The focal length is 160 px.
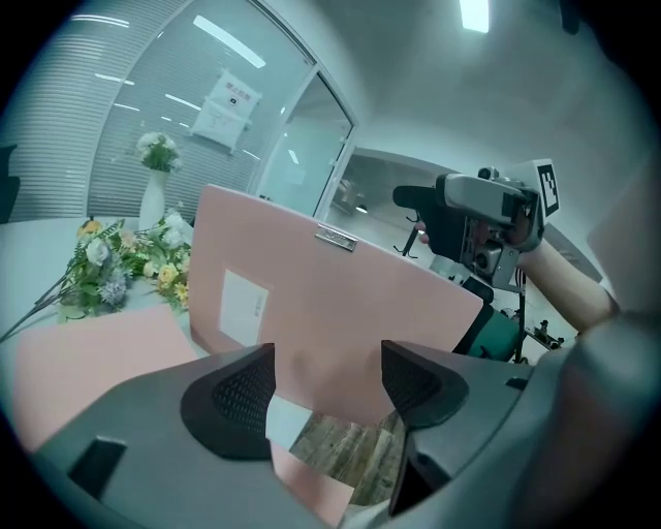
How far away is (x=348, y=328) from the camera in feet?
0.480

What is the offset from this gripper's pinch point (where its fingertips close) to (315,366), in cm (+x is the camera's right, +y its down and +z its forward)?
(-2.3, 6.1, 5.2)

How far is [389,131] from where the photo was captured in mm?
1595

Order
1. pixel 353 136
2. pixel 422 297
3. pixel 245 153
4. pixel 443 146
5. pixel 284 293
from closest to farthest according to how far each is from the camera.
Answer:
pixel 422 297 → pixel 284 293 → pixel 245 153 → pixel 443 146 → pixel 353 136

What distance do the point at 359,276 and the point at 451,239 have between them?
144mm

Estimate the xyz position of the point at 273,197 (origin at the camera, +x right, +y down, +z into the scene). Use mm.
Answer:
(-785, -981, 2036)

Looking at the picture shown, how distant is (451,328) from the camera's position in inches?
4.98

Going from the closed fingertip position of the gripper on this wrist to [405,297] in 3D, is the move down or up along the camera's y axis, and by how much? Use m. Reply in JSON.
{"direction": "up", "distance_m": 0.027}

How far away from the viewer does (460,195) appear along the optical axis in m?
0.084

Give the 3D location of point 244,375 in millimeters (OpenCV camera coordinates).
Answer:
(-36, 47, 54)

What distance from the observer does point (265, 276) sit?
0.146m

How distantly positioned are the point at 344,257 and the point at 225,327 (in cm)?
17.1

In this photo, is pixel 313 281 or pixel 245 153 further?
pixel 245 153

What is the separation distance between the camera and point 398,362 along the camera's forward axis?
0.229 feet

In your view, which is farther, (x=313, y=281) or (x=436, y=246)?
(x=436, y=246)

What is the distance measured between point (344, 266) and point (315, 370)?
0.129 metres

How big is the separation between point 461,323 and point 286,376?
210mm

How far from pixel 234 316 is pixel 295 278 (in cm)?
9.4

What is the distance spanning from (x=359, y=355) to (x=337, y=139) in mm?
2328

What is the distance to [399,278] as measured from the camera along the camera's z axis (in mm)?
129

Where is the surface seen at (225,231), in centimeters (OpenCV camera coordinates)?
(-10.6, -3.6, 14.2)

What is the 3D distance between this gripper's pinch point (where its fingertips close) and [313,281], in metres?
0.055

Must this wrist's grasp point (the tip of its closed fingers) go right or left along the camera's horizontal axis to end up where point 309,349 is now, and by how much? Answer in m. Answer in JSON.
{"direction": "left", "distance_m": 0.029}

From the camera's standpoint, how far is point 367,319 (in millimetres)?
141

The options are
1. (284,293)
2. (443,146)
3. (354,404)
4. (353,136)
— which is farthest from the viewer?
(353,136)

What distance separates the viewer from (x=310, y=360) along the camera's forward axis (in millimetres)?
161

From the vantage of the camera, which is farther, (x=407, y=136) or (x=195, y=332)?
(x=407, y=136)
